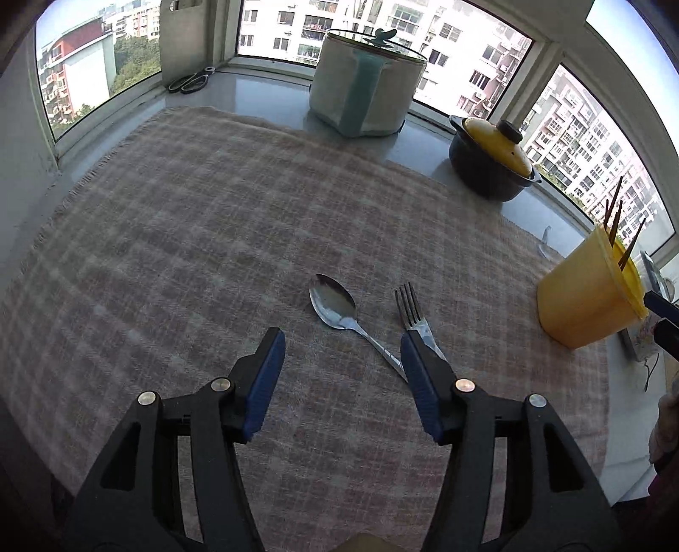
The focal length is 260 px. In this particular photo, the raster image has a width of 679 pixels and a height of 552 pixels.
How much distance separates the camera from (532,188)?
0.49 metres

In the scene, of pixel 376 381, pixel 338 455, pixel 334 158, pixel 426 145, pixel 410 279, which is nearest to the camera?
pixel 338 455

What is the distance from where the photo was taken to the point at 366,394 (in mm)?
187

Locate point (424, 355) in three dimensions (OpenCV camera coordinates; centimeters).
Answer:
(3.3, 3.5, 9.7)

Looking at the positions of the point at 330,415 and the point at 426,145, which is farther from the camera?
the point at 426,145

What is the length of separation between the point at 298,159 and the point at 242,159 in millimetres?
71

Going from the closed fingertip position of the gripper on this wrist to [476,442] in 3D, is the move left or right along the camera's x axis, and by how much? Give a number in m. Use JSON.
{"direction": "right", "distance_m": 0.036}

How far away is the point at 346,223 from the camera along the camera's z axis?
0.27 meters

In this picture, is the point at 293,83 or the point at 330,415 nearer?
the point at 330,415

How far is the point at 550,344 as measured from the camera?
25.5 centimetres

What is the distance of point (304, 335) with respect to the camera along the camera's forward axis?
0.20m

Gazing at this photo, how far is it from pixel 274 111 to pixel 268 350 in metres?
0.41

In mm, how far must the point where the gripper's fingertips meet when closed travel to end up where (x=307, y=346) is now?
75

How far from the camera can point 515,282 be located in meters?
0.29

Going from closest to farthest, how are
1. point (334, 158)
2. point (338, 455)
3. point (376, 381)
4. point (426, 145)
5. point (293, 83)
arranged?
point (338, 455), point (376, 381), point (334, 158), point (426, 145), point (293, 83)

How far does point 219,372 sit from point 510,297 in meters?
0.32

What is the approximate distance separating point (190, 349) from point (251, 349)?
50mm

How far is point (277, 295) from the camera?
21.3 cm

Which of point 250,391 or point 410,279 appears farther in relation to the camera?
point 410,279

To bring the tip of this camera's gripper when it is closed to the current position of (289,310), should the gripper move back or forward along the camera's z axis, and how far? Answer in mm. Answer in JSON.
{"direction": "forward", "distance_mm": 78}

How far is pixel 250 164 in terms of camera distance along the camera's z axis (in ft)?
0.93

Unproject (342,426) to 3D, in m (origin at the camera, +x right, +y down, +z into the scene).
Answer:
(0.001, 0.118, 0.170)

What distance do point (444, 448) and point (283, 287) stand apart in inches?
7.88

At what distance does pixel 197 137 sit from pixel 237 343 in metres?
0.29

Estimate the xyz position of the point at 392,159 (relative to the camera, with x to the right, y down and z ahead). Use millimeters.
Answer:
(77, -162, 362)

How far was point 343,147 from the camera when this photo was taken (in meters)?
0.34

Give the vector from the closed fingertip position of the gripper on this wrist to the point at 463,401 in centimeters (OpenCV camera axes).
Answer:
(3.9, 0.7, -6.2)
